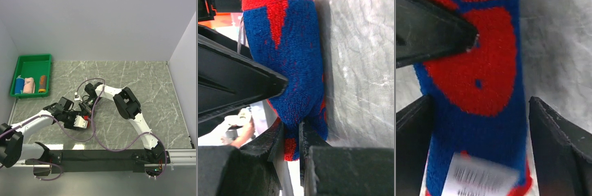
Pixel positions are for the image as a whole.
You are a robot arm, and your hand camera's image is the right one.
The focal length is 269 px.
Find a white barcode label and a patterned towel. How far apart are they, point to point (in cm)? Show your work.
White barcode label: pixel (477, 181), depth ≈ 14.3 cm
Patterned towel: pixel (480, 74), depth ≈ 13.5 cm
Gap across the image ≈ 5.7 cm
Depth gap = 14.3 − 13.5 = 0.8 cm
Total distance = √(gap across the image² + depth gap²) = √(5.7² + 0.8²) = 5.8 cm
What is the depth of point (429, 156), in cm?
14.8
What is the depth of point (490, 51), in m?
0.13
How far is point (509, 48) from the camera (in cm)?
13.5
